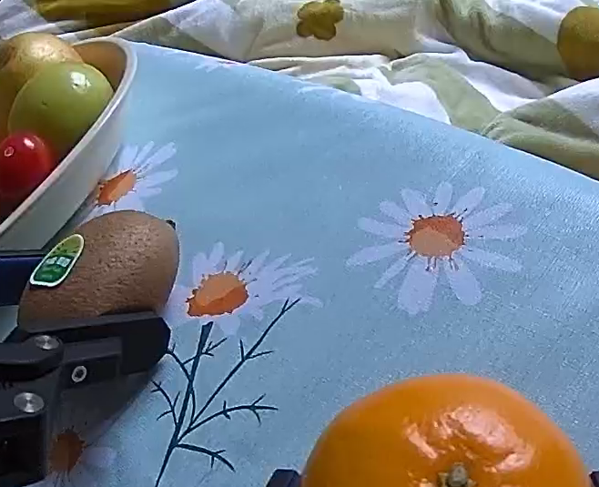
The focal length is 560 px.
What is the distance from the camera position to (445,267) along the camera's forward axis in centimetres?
16.8

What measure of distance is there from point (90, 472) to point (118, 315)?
4.9 centimetres

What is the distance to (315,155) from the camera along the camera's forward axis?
0.223m

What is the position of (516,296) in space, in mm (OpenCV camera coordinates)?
(63, 15, 153)

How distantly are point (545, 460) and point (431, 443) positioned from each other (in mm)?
20

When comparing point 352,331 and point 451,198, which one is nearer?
point 352,331

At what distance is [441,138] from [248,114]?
9.5 centimetres

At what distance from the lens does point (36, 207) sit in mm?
205

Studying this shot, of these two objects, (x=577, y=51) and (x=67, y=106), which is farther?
(x=577, y=51)

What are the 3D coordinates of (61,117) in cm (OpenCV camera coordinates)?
(-10.5, -5.7, 22.4)

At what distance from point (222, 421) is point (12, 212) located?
12.9 cm

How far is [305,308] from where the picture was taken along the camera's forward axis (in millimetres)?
172

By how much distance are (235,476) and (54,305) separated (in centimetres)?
7.4

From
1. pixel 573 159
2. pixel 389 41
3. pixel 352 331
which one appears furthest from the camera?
pixel 389 41

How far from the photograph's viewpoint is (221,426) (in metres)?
0.153

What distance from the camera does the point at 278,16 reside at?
0.697 metres

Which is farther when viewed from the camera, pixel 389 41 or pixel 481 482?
pixel 389 41

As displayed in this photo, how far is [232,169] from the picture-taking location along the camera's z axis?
0.763ft

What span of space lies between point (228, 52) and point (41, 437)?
2.298ft

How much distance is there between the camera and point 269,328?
17.1 centimetres

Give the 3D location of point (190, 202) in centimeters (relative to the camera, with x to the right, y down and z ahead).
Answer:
(-4.5, -1.7, 22.6)

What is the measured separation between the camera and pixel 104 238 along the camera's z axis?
16.9 centimetres

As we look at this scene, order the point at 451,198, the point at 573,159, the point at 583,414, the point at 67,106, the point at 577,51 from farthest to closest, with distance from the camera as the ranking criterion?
the point at 577,51 > the point at 573,159 > the point at 67,106 > the point at 451,198 > the point at 583,414
